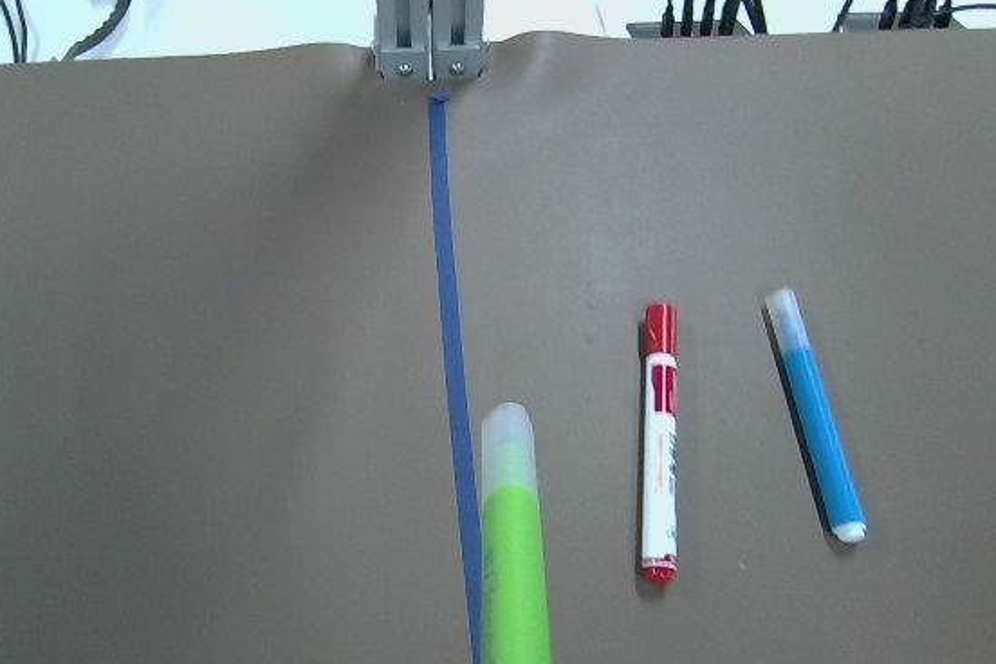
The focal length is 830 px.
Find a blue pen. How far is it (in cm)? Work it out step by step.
Location: (836, 486)
Edges: (779, 289), (852, 542)
Span in pixels = sqrt((852 - 779)**2 + (542 - 289)**2) = 263 px
Real span ~ 13.9 cm
Depth = focal length * real span / span in pixels = 830 * 13.9 / 263 = 43.9 cm
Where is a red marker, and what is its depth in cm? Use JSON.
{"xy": [659, 332], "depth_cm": 44.0}
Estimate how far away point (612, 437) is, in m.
0.43
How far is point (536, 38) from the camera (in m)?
0.53
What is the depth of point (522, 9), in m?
0.70
